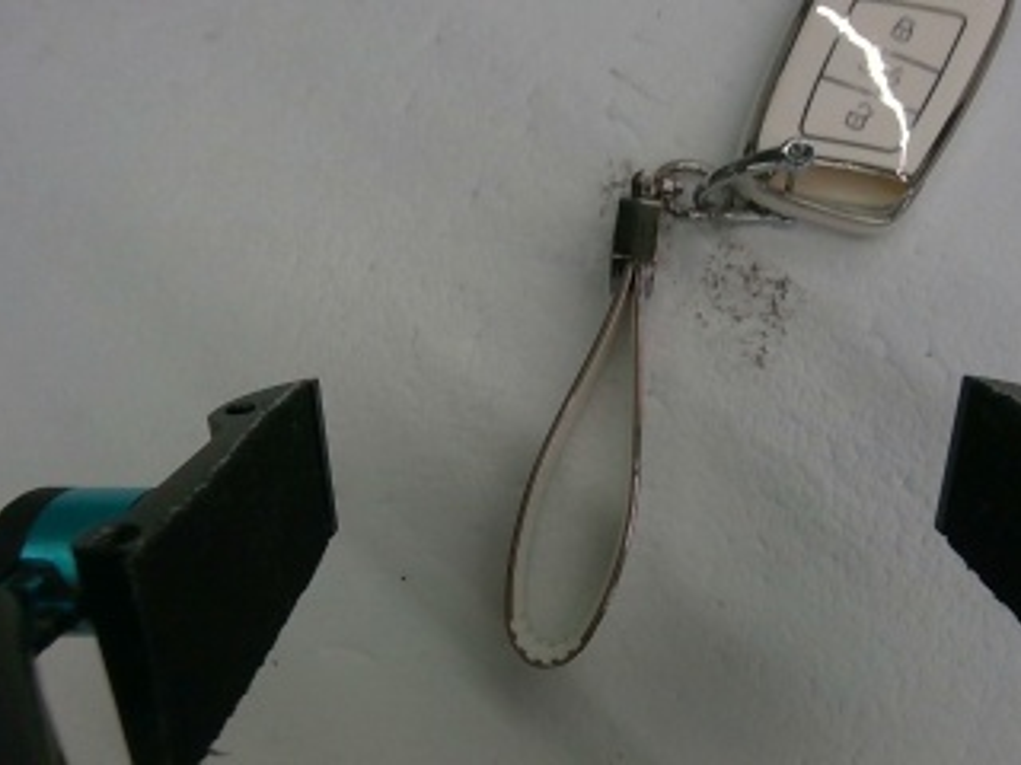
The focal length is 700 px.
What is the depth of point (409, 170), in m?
0.156
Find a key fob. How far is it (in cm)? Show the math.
Position in the image: (882, 58)
Edges: (780, 51), (948, 136)
Apparent size = sqrt((948 - 780)**2 + (136 - 51)**2) = 188 px
Real size ~ 3.7 cm
Distance from the camera = focal length * real size / apparent size = 700 * 3.7 / 188 = 13.8 cm
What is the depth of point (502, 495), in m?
0.140
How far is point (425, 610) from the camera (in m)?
0.135
